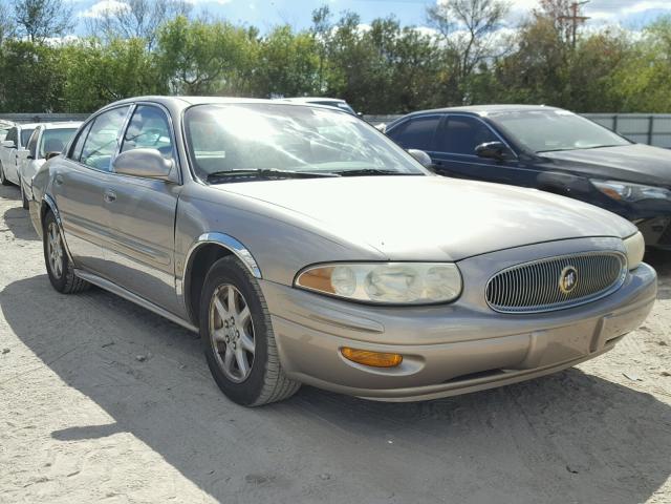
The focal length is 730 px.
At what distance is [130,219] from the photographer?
447 centimetres

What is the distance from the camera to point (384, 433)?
3367 millimetres

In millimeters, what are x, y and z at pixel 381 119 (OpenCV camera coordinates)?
(1854, -5391, 29734)

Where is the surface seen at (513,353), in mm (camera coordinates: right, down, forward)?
(735, 419, 3027)

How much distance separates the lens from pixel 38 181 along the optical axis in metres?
6.27

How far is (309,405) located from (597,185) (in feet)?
12.9

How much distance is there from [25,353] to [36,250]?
13.4ft

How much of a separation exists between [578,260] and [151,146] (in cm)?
270

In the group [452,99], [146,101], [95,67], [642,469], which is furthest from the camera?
[452,99]

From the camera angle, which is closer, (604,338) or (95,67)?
(604,338)

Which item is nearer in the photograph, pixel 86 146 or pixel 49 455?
pixel 49 455

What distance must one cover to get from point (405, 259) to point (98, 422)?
169cm

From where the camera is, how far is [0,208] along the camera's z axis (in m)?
12.4

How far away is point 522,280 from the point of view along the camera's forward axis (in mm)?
3131

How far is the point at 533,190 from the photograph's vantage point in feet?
14.3

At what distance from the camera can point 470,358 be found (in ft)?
9.77

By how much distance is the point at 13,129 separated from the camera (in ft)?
51.6

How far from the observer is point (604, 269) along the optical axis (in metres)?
3.48

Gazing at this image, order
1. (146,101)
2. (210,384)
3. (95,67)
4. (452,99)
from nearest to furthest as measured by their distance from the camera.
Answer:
(210,384) < (146,101) < (95,67) < (452,99)

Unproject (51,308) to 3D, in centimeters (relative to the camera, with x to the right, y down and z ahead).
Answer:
(-217, 43, 561)

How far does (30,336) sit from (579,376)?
11.5ft

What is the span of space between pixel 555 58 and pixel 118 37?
86.8 ft

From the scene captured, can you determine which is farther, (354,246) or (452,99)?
(452,99)
